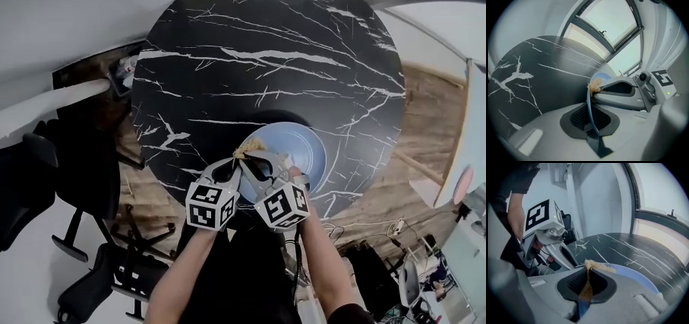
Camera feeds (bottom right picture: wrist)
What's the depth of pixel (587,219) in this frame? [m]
about 0.818 meters

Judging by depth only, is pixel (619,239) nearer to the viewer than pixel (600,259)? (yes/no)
no

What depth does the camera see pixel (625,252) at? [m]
about 0.167 meters

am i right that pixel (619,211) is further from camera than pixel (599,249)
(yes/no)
yes

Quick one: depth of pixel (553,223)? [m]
about 0.058 meters

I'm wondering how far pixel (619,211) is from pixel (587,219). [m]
about 0.615 meters

